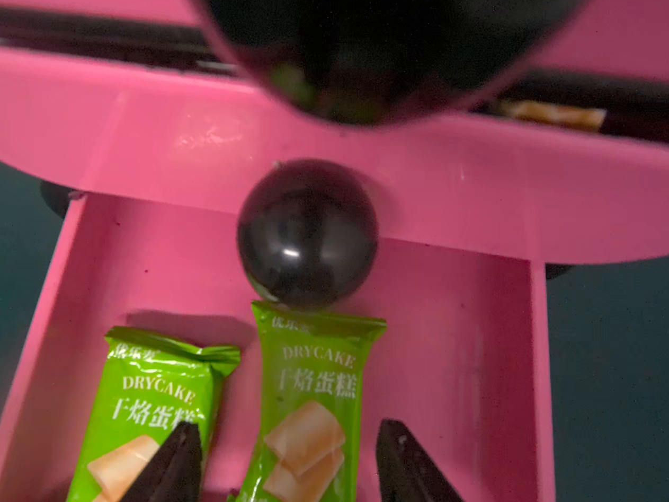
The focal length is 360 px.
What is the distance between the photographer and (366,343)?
14.1 centimetres

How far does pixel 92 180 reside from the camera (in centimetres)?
8.8

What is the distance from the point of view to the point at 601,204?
8.7cm

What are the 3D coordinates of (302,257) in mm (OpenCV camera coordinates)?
(-7, 1, 70)

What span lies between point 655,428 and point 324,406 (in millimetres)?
160

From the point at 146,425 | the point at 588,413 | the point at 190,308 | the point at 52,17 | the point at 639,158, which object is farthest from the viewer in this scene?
the point at 588,413

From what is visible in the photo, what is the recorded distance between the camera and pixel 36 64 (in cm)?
5.7

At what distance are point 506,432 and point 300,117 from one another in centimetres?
13.6

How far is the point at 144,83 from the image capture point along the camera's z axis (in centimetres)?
6.0

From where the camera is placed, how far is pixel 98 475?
0.358 feet

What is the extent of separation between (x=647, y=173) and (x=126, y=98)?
0.100 metres

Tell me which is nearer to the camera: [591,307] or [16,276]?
[16,276]

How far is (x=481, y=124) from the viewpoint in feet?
0.222

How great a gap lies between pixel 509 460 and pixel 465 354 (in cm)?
3.8

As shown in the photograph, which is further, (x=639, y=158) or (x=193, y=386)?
(x=193, y=386)

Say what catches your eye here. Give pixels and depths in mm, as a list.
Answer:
- drawer (479, 345): 165 mm

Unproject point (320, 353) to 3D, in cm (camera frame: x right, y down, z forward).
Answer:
(-0.6, 3.5, 13.3)

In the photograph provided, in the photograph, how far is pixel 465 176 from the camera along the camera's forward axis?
81 millimetres
